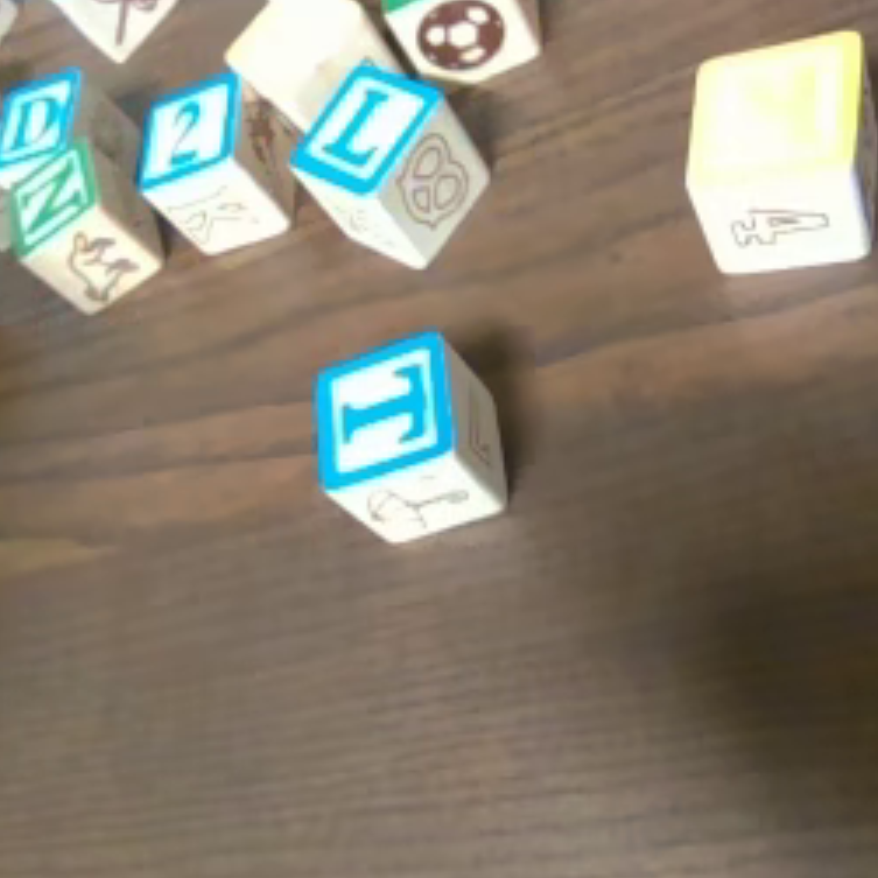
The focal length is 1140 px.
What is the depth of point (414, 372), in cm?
23.3
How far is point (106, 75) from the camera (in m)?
0.371
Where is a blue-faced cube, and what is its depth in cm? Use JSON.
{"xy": [404, 404], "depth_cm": 23.2}
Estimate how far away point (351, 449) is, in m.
0.235
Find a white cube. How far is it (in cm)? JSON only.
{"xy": [215, 134], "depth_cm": 28.8}
